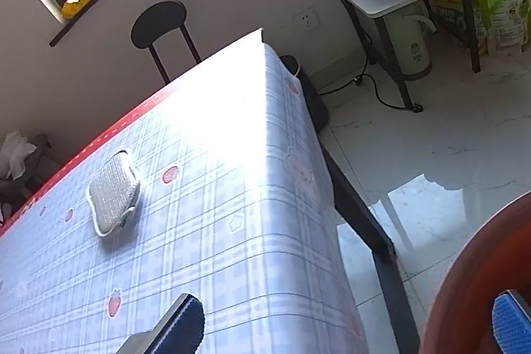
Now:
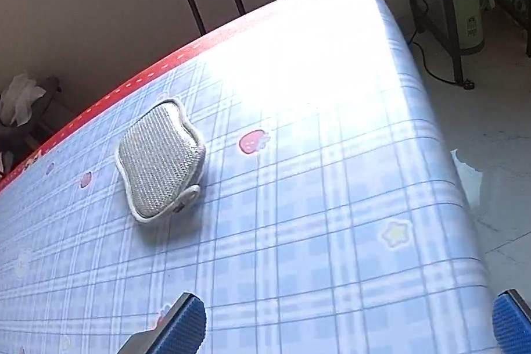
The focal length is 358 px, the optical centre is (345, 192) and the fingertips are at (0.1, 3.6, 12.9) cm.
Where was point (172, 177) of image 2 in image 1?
[120, 203]
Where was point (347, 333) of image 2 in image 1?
[204, 288]
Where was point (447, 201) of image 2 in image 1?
[270, 198]
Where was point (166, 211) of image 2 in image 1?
[115, 226]
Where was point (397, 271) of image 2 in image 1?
[233, 246]
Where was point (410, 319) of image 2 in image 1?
[235, 275]
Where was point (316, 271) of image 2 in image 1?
[193, 252]
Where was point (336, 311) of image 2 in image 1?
[200, 275]
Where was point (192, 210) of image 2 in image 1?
[132, 225]
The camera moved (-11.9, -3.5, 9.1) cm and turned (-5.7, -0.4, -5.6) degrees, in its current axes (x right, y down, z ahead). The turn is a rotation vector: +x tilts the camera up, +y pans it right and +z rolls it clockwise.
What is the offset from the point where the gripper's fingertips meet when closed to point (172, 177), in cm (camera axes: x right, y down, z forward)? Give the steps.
Same point in image 1: (120, 203)
Lens distortion: too large to triangulate
Depth ≈ 26.7 cm
Right of the camera ≈ -14.0 cm
Down from the camera ≈ -1.2 cm
Offset = (right, down, depth) − fingertips = (-14.0, -1.2, 26.7) − (0.1, 3.6, 12.9) = (-14.1, -4.8, 13.8) cm
Between the fingers? no
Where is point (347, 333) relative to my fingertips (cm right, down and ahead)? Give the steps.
Same point in image 1: (204, 288)
Lens distortion: too large to triangulate
Depth ≈ 18.1 cm
Right of the camera ≈ 0.1 cm
Down from the camera ≈ 7.5 cm
Offset = (right, down, depth) − fingertips = (0.1, 7.5, 18.1) − (0.1, 3.6, 12.9) = (0.0, 3.9, 5.2) cm
Between the fingers? no
